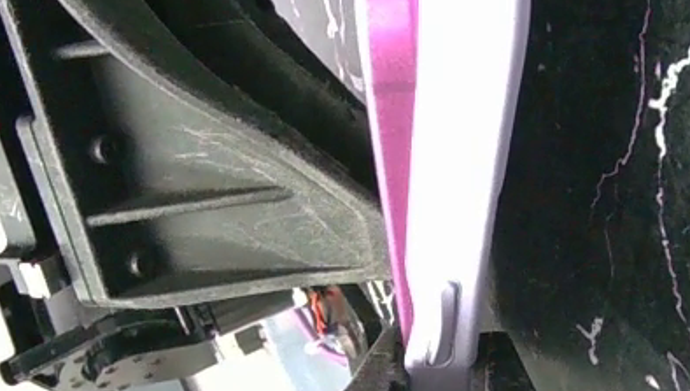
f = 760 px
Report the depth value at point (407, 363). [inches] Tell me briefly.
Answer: From the viewpoint of this photo, point (407, 363) is 4.6 in away.
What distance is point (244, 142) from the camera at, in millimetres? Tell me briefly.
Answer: In camera coordinates, point (244, 142) has a depth of 180 mm.
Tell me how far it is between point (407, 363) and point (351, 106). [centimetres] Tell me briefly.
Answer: The straight-line distance between point (407, 363) and point (351, 106) is 10.3 cm.
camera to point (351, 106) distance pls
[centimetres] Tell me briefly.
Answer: The z-distance from the camera to point (351, 106) is 20.7 cm.
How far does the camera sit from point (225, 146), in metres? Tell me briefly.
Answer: Point (225, 146) has a depth from the camera of 0.182 m.
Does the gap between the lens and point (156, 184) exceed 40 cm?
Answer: no
